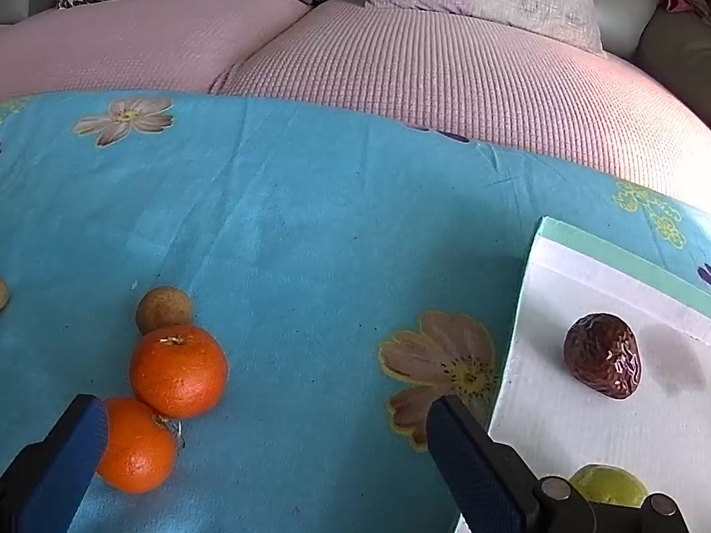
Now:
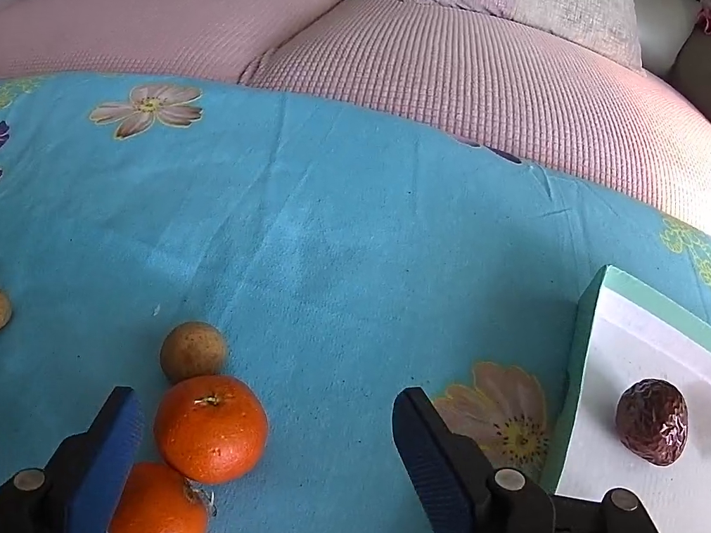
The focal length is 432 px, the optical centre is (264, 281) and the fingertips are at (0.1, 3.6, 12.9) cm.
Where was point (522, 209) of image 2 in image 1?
[468, 180]
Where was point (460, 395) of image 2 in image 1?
[407, 340]
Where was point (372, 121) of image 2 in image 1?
[325, 116]
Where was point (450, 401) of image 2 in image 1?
[397, 345]
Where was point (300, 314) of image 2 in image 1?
[259, 279]
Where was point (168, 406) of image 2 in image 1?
[138, 349]
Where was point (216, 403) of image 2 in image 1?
[179, 342]
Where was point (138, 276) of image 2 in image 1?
[117, 258]
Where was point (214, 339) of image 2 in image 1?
[181, 298]
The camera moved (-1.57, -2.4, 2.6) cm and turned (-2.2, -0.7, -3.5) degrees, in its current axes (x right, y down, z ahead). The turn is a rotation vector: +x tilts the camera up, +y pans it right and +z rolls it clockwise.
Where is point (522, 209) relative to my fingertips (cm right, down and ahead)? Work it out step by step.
Same point in image 1: (468, 180)
Lens distortion: too large to triangulate
Depth ≈ 22.7 cm
Right of the camera ≈ 15.8 cm
Down from the camera ≈ -4.4 cm
From the fingertips = (right, down, depth) - fingertips = (15.8, -4.4, 22.7) - (0.1, 3.6, 12.9) = (15.7, -8.0, 9.8) cm
Between the fingers? no
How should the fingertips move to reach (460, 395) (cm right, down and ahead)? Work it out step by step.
Same point in image 1: (407, 340)
Lens distortion: too large to triangulate
Depth ≈ 16.1 cm
Right of the camera ≈ 8.1 cm
Down from the camera ≈ 4.7 cm
From the fingertips = (right, down, depth) - fingertips = (8.1, 4.7, 16.1) - (0.1, 3.6, 12.9) = (8.0, 1.1, 3.2) cm
Between the fingers? no
